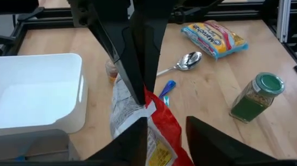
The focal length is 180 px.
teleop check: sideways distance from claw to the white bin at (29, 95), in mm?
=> Estimate: 266 millimeters to the left.
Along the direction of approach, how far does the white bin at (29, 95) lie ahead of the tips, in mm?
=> Still 248 millimeters.
